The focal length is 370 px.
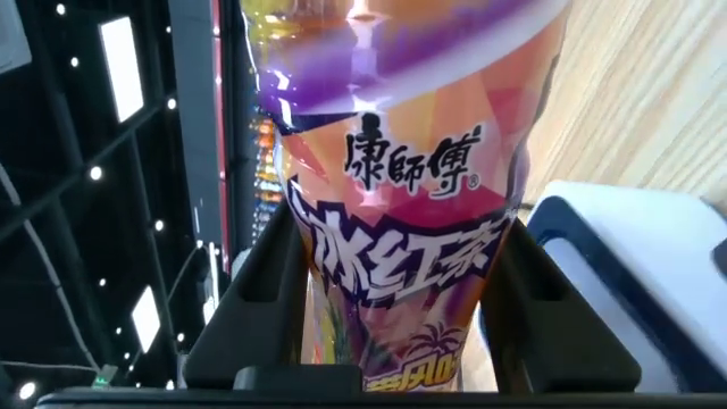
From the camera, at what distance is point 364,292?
8.3cm

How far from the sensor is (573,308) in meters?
0.078

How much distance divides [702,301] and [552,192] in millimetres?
66

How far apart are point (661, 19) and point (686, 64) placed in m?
0.035

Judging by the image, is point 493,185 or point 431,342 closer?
point 493,185

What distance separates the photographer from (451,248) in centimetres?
7.7

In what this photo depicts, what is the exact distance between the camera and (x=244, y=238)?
8.270 ft

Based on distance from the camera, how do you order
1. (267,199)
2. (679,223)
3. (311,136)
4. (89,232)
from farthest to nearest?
1. (89,232)
2. (267,199)
3. (679,223)
4. (311,136)

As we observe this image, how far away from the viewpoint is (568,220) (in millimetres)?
147

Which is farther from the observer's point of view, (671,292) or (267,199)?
(267,199)

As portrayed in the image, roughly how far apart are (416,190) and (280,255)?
1.72 inches

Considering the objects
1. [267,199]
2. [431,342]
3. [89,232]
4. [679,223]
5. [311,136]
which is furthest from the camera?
[89,232]

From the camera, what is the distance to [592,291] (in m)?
0.135

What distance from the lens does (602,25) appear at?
245 mm

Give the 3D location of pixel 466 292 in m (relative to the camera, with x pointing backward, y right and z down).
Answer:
(-0.089, 0.025, 0.021)

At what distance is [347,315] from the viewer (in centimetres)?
9.0

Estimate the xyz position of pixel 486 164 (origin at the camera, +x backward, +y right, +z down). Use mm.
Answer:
(-68, 23, -8)

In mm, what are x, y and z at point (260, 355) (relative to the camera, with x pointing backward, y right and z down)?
(-69, -19, 28)

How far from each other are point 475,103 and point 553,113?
0.875 feet

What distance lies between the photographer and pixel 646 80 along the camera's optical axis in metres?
0.206

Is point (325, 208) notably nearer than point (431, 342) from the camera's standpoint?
Yes

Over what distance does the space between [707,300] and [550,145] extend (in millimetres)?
204
